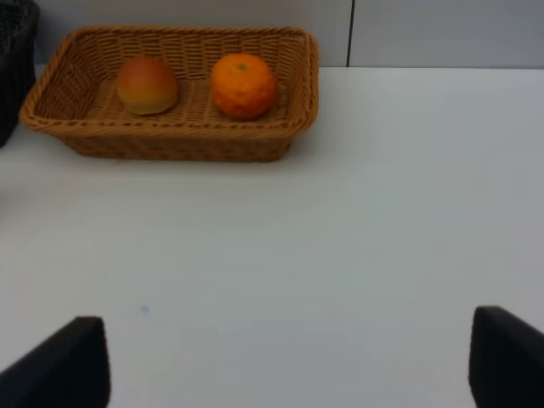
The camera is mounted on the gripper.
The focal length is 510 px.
The fingertips would draw level with the orange seen at (244,91) after a forward move of 0.445 m.
Taken left-right from the claw, the orange seen at (244,91) is located 0.031 m to the left.
